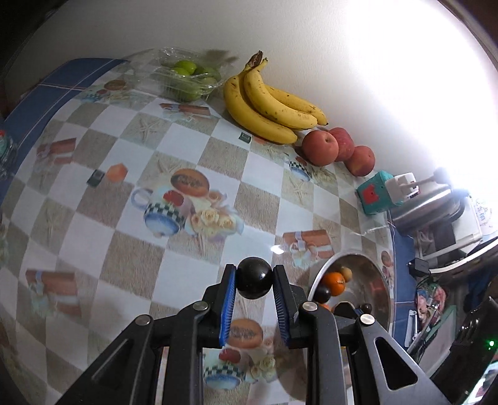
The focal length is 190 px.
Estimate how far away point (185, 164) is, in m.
0.245
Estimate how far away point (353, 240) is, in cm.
33.3
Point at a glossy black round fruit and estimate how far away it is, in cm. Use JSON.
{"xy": [254, 277], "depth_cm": 11.1}
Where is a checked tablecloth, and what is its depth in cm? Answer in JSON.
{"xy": [193, 146], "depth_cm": 26.0}
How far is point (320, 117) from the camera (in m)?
0.336
